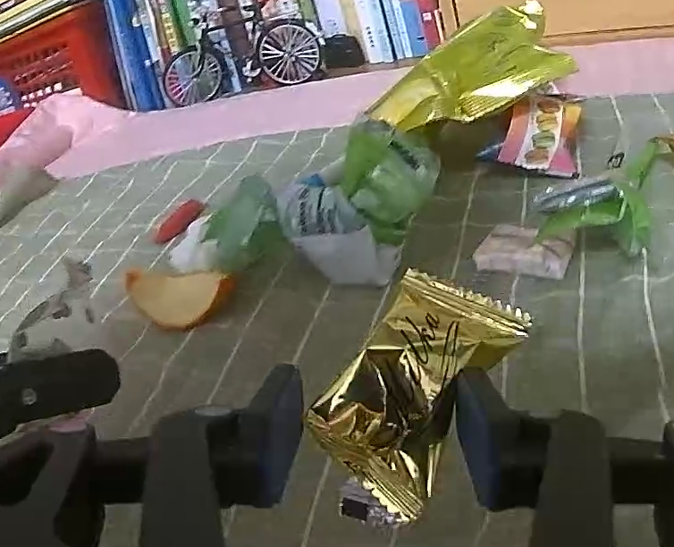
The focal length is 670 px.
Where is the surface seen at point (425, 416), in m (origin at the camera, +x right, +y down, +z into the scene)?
(0.018, 0.030, 0.136)

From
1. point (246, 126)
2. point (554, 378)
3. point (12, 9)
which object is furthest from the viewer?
point (12, 9)

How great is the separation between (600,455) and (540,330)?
0.18m

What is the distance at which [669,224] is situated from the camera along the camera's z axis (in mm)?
285

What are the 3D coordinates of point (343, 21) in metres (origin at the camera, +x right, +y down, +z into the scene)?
(0.005, -0.262, 0.662)

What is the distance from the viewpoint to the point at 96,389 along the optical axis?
20.9cm

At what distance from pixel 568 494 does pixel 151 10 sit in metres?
0.70

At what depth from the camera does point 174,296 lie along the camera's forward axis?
31.7cm

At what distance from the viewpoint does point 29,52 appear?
2.259 ft

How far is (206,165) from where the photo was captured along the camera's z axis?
19.85 inches

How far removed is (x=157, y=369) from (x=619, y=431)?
20.2 cm

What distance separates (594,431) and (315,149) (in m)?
0.41

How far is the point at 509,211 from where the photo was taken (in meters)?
0.34

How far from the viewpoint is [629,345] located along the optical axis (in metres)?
0.23

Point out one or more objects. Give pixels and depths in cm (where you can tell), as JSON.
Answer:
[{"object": "pale sweet packet", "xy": [521, 255]}, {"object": "gold foil snack packet", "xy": [418, 384], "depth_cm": 14.0}, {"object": "crumpled white carton", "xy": [351, 223], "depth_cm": 29.3}, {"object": "large yellow-green foil bag", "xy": [472, 85], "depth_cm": 32.4}]

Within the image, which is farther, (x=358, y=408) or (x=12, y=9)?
(x=12, y=9)

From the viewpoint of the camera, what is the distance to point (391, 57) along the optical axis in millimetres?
659

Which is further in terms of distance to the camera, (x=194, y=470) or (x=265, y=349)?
(x=265, y=349)
